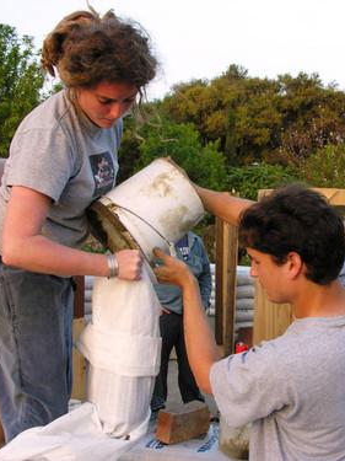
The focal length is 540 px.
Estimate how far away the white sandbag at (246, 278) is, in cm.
686.3
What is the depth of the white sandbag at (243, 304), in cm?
684.0
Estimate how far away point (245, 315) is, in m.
6.820
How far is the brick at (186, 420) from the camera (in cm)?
314.6
